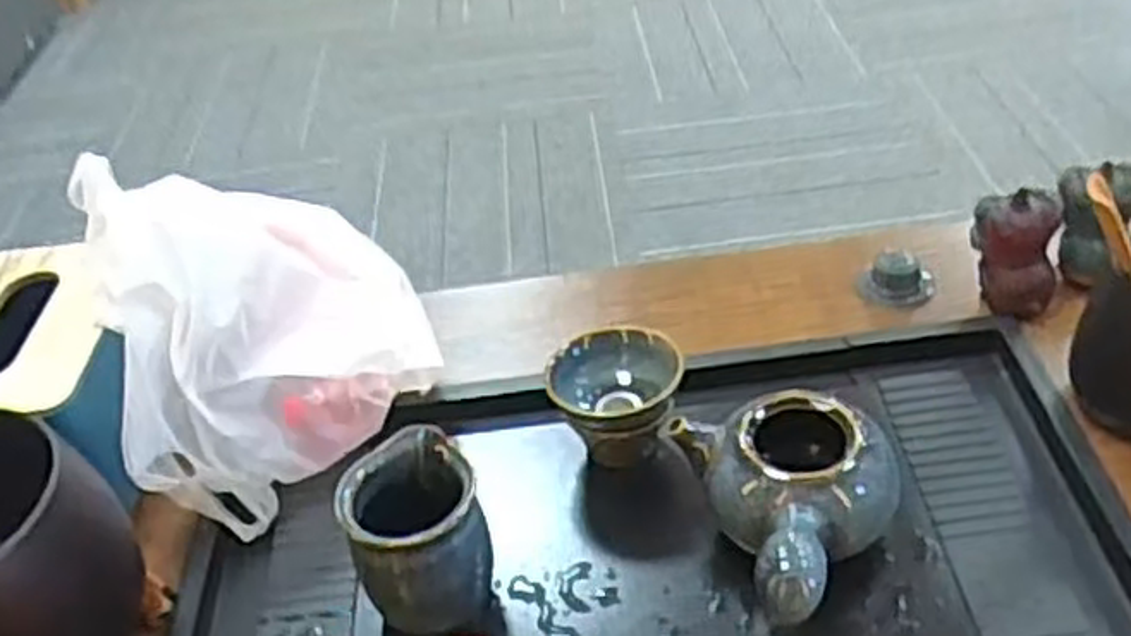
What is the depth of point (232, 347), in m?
0.576
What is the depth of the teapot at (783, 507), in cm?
56.0
